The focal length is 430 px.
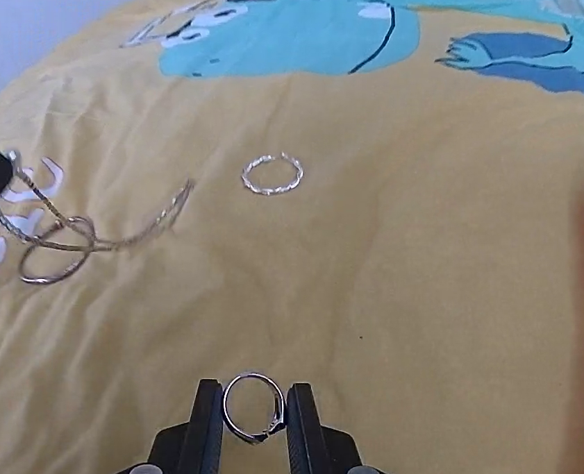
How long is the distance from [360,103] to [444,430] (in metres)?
0.247

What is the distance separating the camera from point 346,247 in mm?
228

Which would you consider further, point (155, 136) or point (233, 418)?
point (155, 136)

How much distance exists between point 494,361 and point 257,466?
111 millimetres

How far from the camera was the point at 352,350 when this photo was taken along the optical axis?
0.186 meters

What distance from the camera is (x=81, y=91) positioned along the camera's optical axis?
0.491 m

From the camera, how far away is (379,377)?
17.4 cm

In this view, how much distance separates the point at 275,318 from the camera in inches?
8.12

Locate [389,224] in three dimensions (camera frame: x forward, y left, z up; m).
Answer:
(0.232, -0.054, 0.007)

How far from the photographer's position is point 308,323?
0.657 feet

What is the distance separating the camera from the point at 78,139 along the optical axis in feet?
1.304

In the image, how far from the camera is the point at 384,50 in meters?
0.386

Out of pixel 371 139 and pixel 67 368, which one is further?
pixel 371 139

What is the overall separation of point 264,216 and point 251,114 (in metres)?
0.122

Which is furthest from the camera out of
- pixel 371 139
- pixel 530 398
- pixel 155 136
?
pixel 155 136

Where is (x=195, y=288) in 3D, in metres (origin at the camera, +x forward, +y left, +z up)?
(0.230, 0.053, -0.028)

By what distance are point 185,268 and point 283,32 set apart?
1.158ft

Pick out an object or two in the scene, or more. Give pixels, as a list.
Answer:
- small silver ring [255,416]
